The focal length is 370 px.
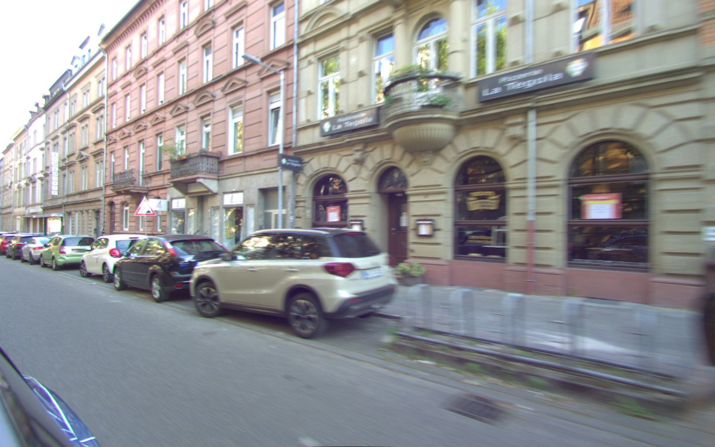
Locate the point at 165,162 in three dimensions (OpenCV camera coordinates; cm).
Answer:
(-1060, -330, 2115)

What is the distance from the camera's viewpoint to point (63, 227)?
35.0 m

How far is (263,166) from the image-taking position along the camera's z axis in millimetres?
14918

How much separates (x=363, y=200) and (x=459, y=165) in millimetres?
3194

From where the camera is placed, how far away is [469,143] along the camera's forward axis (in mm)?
9294

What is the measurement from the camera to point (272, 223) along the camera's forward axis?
14857 mm

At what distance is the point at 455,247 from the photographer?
9.90 m

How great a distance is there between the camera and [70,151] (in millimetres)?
35126

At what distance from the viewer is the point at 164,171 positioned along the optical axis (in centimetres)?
2124

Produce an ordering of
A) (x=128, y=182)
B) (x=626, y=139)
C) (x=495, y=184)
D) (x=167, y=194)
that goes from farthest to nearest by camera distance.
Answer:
(x=128, y=182)
(x=167, y=194)
(x=495, y=184)
(x=626, y=139)

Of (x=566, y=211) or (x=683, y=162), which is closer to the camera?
(x=683, y=162)

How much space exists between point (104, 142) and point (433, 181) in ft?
93.4

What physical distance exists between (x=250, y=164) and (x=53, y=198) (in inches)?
1422

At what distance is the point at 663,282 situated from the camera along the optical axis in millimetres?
6768

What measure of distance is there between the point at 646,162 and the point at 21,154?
6908 centimetres

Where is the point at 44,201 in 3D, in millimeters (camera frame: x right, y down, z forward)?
(-34062, -2201, 41139)

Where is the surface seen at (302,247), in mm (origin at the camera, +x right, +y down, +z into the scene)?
(-763, 375, 5768)

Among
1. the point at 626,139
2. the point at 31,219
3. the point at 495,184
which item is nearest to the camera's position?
the point at 626,139

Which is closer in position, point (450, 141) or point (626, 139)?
point (626, 139)

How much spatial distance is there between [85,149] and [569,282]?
36.5m

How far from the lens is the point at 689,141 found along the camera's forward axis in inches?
261

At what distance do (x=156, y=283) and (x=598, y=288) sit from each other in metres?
9.48

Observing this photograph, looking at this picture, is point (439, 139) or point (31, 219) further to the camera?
point (31, 219)
